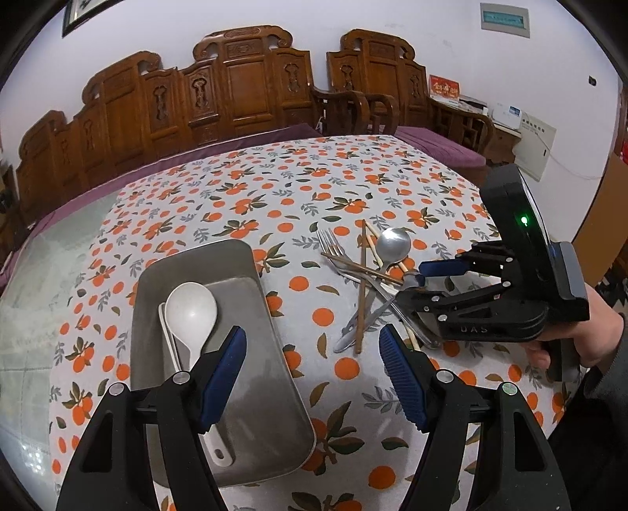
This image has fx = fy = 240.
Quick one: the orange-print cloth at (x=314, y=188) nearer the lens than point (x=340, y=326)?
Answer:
No
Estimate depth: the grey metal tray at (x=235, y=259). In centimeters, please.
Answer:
24.2 cm
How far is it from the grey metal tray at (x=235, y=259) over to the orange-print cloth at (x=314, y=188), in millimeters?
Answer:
227 mm
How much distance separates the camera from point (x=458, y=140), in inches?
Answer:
43.3 in
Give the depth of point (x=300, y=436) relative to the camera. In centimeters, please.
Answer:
15.4 cm
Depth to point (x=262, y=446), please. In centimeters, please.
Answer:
14.7 cm
